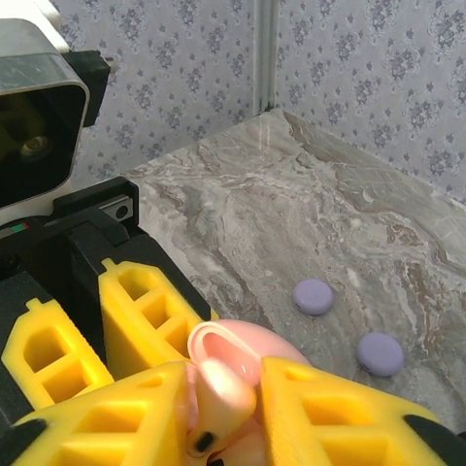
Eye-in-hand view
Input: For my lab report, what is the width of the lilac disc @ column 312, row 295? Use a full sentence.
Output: Width-wise, the lilac disc @ column 312, row 295 comes in at 4.9cm.
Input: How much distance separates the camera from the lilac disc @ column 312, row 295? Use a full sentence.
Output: The distance from the camera to the lilac disc @ column 312, row 295 is 47.4cm.
